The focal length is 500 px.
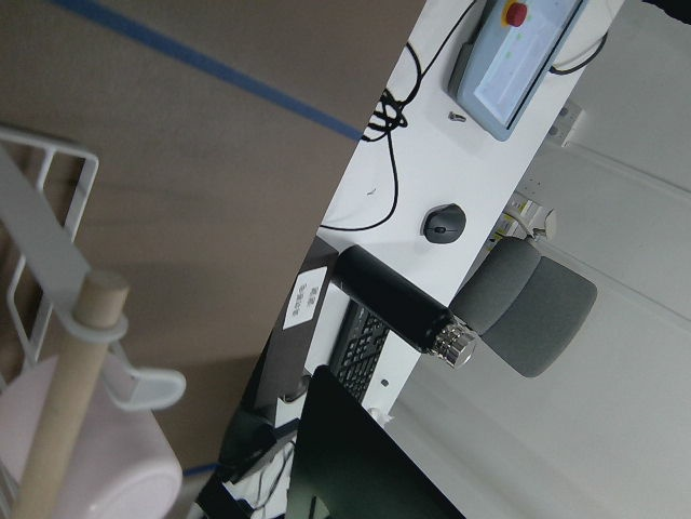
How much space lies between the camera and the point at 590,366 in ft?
7.01

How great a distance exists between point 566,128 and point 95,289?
234.3 centimetres

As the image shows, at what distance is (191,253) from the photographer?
40.0 centimetres

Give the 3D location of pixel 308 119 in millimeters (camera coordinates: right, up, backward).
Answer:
(-32, 114, -412)

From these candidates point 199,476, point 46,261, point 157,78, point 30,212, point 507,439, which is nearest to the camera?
point 46,261

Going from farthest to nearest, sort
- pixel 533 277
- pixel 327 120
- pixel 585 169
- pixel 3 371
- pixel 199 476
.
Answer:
pixel 585 169, pixel 533 277, pixel 199 476, pixel 327 120, pixel 3 371

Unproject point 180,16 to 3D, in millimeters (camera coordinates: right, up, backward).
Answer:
(-99, 144, -298)

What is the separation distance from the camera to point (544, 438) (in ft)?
7.33

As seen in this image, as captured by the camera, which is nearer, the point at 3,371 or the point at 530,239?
the point at 3,371

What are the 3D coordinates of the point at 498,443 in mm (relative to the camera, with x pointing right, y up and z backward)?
(709, -871, -2339)

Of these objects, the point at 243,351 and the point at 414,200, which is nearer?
the point at 243,351

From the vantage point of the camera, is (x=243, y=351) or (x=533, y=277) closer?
(x=243, y=351)

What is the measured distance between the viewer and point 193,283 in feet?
1.37

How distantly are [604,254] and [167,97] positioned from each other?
215.2 centimetres

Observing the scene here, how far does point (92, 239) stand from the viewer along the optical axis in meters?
0.33

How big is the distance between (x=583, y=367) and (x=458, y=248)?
4.809 feet

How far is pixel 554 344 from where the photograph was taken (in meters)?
1.84

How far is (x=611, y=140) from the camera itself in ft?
6.83

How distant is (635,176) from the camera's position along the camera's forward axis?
6.666ft

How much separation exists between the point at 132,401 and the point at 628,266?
222.3 centimetres

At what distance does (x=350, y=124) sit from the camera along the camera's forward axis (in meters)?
0.45

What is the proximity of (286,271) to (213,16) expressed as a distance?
25.0 cm

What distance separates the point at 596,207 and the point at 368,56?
1991 mm
